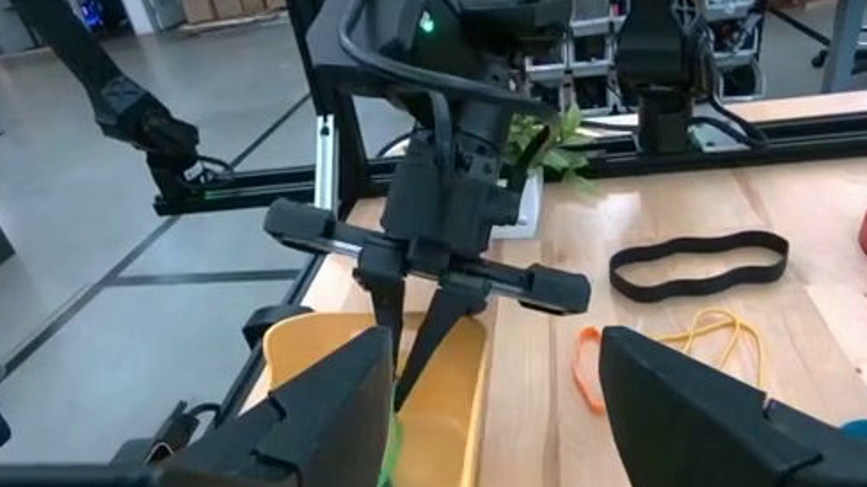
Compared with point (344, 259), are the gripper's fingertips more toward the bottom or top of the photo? The gripper's fingertips are nearer the bottom of the photo than point (344, 259).
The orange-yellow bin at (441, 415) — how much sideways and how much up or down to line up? Shift it 0.009 m to the left and 0.181 m down.
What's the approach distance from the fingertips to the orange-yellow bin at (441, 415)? The orange-yellow bin at (441, 415) is 0.224 m ahead.
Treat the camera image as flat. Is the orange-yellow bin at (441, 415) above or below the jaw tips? The orange-yellow bin at (441, 415) appears below the jaw tips in the camera image.
